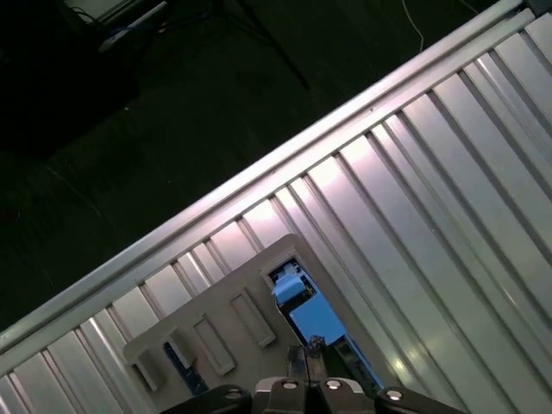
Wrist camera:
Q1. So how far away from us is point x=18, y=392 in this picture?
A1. I'd estimate 33.2 cm.

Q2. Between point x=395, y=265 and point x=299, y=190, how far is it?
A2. Looks like 12.2 cm.

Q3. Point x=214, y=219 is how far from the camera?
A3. Looks like 34.2 cm.

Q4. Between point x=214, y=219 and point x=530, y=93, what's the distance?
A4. Around 35.0 cm.

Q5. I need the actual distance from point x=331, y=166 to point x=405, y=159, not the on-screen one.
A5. Roughly 7.6 cm in a straight line.

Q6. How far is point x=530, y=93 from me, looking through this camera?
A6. Roughly 34.8 cm from the viewpoint.

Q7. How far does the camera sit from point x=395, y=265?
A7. Looks like 34.1 cm.

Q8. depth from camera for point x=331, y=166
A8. Close to 34.5 cm.

